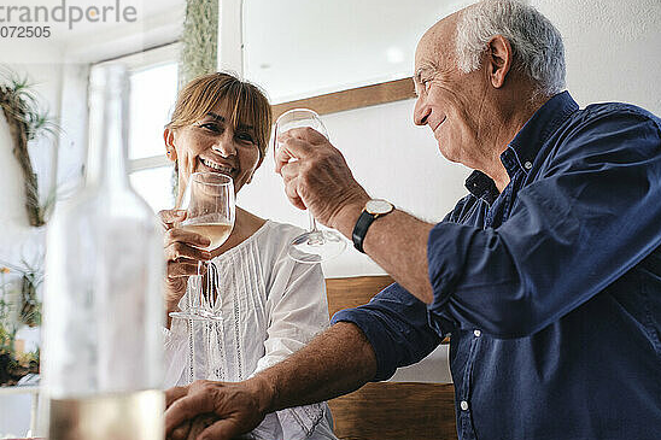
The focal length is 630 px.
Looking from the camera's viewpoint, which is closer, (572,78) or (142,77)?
(572,78)

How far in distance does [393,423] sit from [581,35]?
113 centimetres

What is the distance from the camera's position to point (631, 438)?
0.97 meters

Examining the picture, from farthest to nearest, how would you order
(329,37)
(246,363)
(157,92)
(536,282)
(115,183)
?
(157,92), (329,37), (246,363), (536,282), (115,183)

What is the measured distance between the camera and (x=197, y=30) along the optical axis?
8.05 feet

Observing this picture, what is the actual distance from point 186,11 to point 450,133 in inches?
62.1

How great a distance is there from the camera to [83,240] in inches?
14.2

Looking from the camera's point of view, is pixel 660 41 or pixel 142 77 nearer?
pixel 660 41

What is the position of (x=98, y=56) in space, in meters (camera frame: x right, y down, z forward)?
(-1.46, -1.03, 3.96)

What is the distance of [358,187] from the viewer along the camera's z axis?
3.33 feet

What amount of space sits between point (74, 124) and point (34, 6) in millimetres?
736

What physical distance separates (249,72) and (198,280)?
1138 mm

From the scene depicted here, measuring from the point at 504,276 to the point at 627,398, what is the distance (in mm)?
332

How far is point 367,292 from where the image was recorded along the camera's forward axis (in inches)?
69.7

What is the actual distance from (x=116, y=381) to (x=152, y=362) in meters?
0.02

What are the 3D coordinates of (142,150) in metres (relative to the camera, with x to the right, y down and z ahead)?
(-1.04, -0.39, 3.51)

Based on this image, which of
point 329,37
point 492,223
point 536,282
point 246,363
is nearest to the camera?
point 536,282

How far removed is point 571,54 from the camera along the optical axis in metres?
1.68

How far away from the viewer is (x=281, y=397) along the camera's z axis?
43.2 inches

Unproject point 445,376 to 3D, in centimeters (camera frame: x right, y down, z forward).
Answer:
(30, 41, 168)

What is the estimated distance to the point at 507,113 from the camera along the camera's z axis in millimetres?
1289

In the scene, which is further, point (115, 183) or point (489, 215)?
point (489, 215)

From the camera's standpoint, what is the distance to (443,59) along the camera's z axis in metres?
1.34
